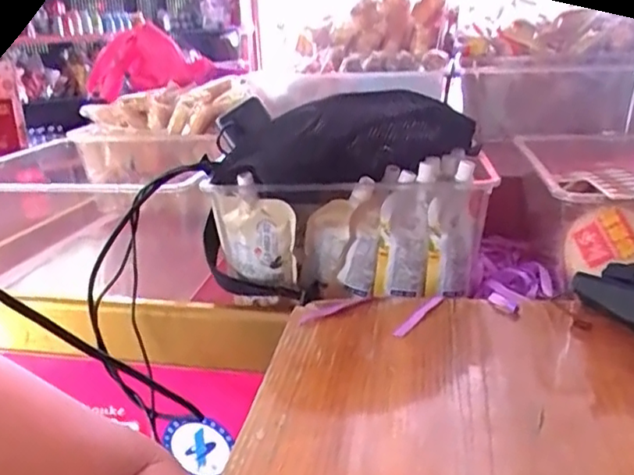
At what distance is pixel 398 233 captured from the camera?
25.46 inches

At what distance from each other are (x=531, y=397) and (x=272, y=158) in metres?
0.32

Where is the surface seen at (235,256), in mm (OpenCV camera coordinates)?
(-87, 20, 667)

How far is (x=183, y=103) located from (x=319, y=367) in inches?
24.54

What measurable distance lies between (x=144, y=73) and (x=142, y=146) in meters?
0.32

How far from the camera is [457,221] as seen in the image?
0.64 m

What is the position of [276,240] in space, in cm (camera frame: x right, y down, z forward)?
(-4.3, 0.3, 64.9)

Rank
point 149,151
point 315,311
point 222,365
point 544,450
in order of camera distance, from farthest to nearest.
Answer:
1. point 149,151
2. point 222,365
3. point 315,311
4. point 544,450

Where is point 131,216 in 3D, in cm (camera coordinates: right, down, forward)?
(-18.7, -2.1, 62.9)

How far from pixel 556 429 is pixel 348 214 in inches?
12.38

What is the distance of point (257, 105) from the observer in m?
0.67

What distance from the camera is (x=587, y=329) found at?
1.738 feet

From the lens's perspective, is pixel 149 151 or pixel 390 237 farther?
pixel 149 151

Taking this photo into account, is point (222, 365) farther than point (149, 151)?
No

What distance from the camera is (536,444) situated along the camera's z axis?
1.240 feet

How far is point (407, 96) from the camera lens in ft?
2.30

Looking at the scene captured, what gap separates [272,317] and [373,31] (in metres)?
0.74

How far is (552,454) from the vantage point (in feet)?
1.22

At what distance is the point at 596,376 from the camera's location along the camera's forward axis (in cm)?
45.9

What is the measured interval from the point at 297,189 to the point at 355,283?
0.12m

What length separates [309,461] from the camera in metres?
0.38

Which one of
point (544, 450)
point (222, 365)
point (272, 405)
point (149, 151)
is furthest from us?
point (149, 151)
